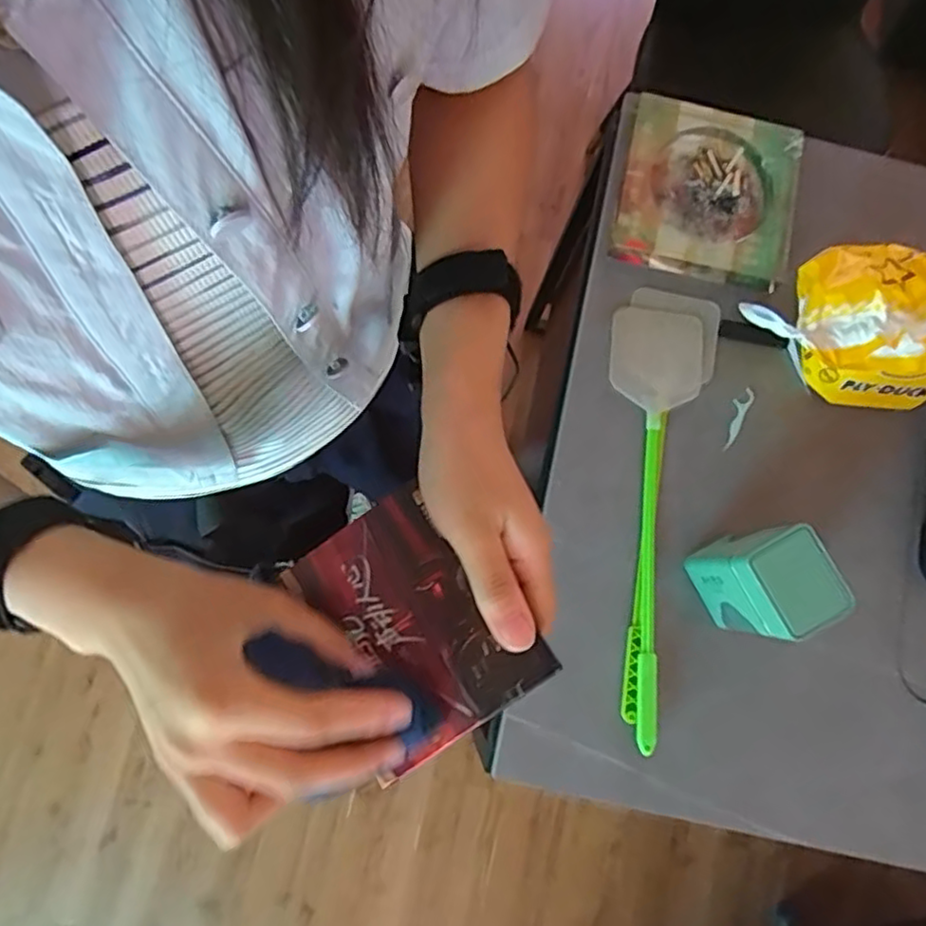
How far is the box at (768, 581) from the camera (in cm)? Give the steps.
Edges: (710, 617), (831, 556)
Real size ≈ 13.6 cm
Size in pixels = √((831 - 710)² + (617 - 556)²) = 136 px
Focal length ≈ 660 px
Depth = focal length · real size / size in pixels = 660 · 13.6 / 136 = 66.0 cm
